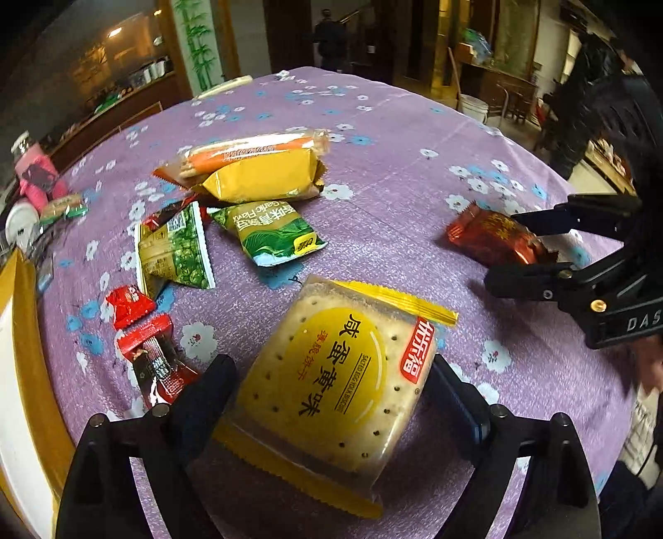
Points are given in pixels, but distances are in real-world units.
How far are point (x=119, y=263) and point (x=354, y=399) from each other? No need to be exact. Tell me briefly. It comes to 21 centimetres.
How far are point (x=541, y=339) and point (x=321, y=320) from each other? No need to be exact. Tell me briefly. It comes to 14 centimetres.
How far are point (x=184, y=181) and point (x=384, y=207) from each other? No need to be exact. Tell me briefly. It comes to 15 centimetres.
